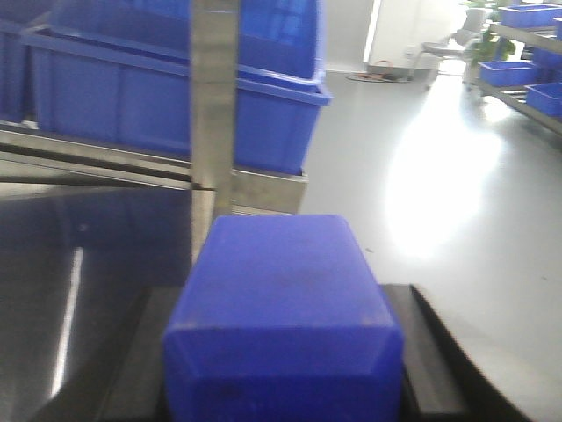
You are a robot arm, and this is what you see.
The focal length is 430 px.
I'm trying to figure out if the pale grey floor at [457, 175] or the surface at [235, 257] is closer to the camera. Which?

The surface at [235, 257].

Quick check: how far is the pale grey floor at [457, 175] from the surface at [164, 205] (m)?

2.203 meters.

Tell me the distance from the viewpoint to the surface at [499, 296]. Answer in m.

1.616 meters.

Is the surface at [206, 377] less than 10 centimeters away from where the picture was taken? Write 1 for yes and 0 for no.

1

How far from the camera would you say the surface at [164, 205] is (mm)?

618 millimeters.

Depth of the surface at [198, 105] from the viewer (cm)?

61.2 centimeters.

